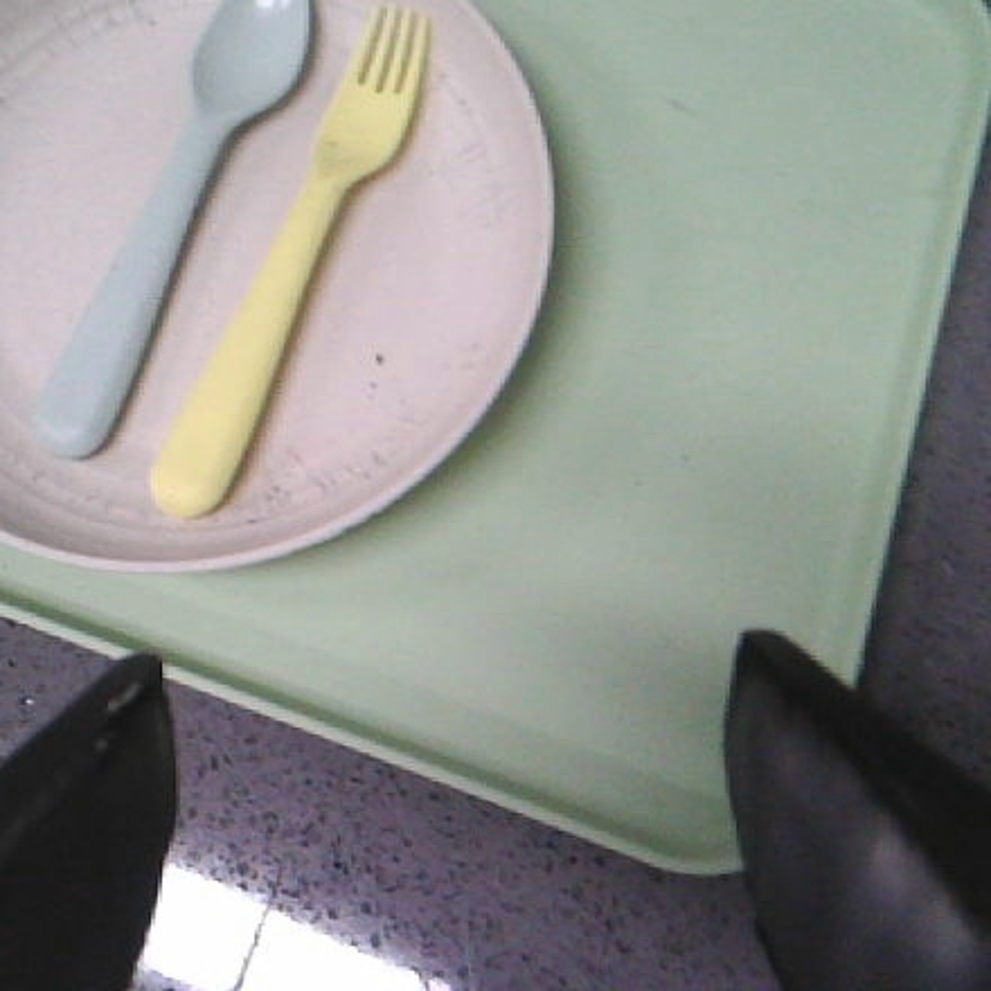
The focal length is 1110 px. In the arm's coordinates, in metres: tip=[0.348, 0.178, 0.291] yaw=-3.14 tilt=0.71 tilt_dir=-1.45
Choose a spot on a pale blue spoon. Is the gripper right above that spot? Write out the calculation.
Pale blue spoon: pixel (253, 50)
Where the gripper would land: (540, 783)
Gap right in the picture ≈ -0.076 m
Gap up in the picture ≈ 0.208 m
Picture right, in the arm's axes = (cos(yaw), sin(yaw)) = (cos(-3.14), sin(-3.14)) = (-1.000, -0.002)
Picture up, in the arm's axes = (-sin(yaw), cos(yaw)) = (0.002, -1.000)
Move = gap right × picture right + gap up × picture up = -0.076 × (-1.000, -0.002) + 0.208 × (0.002, -1.000) = (0.076, -0.208) m
New position = tip + move = (0.348, 0.178) + (0.076, -0.208) = (0.424, -0.030) m
Length of the move = √(0.076² + (-0.208)²) = 0.221 m
Lined up (within 0.02 m)? 0.221 ≥ 0.02, so no
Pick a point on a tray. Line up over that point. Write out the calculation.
Tray: pixel (762, 88)
Where the gripper would land: (540, 783)
Gap right in the picture ≈ 0.073 m
Gap up in the picture ≈ 0.195 m
Picture right, in the arm's axes = (cos(yaw), sin(yaw)) = (cos(-3.14), sin(-3.14)) = (-1.000, -0.002)
Picture up, in the arm's axes = (-sin(yaw), cos(yaw)) = (0.002, -1.000)
Move = gap right × picture right + gap up × picture up = 0.073 × (-1.000, -0.002) + 0.195 × (0.002, -1.000) = (-0.073, -0.195) m
New position = tip + move = (0.348, 0.178) + (-0.073, -0.195) = (0.275, -0.017) m
Length of the move = √((-0.073)² + (-0.195)²) = 0.208 m
Lined up already (within 0.02 m)? 0.208 ≥ 0.02, so no
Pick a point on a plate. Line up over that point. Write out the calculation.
Plate: pixel (12, 140)
Where the gripper would land: (540, 783)
Gap right in the picture ≈ -0.149 m
Gap up in the picture ≈ 0.184 m
Picture right, in the arm's axes = (cos(yaw), sin(yaw)) = (cos(-3.14), sin(-3.14)) = (-1.000, -0.002)
Picture up, in the arm's axes = (-sin(yaw), cos(yaw)) = (0.002, -1.000)
Move = gap right × picture right + gap up × picture up = -0.149 × (-1.000, -0.002) + 0.184 × (0.002, -1.000) = (0.149, -0.184) m
New position = tip + move = (0.348, 0.178) + (0.149, -0.184) = (0.497, -0.006) m
Length of the move = √(0.149² + (-0.184)²) = 0.237 m
Lined up already (within 0.02 m)? 0.237 ≥ 0.02, so no
